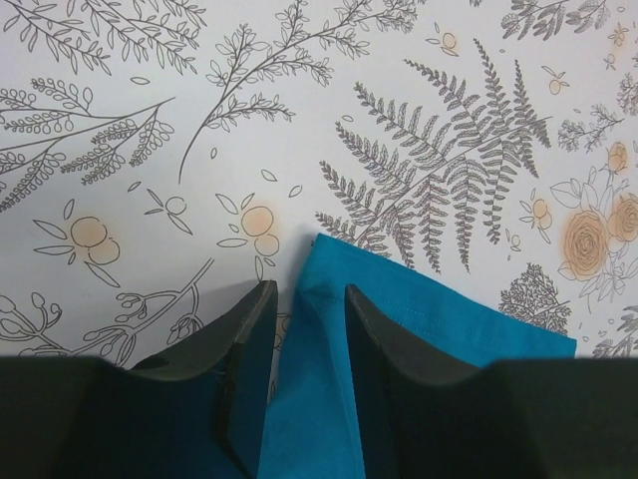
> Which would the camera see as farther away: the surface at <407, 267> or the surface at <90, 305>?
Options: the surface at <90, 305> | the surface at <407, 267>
the surface at <407, 267>
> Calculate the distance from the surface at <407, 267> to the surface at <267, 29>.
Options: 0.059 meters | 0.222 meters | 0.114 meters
0.114 meters
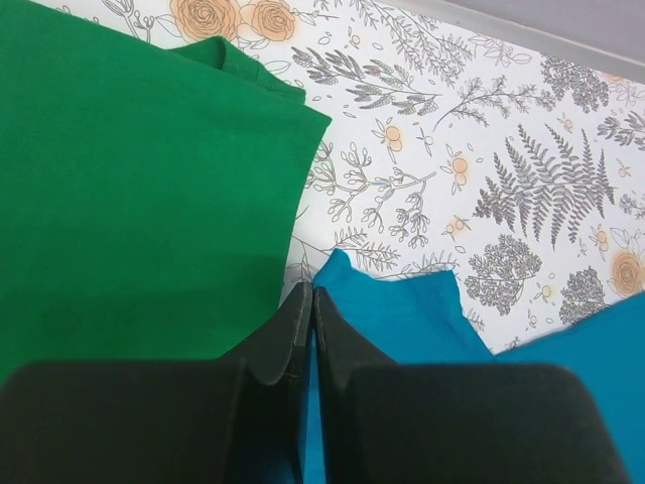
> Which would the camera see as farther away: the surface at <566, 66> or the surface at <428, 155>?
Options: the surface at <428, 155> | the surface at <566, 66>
the surface at <566, 66>
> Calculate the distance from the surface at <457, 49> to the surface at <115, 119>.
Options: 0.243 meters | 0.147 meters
0.243 meters
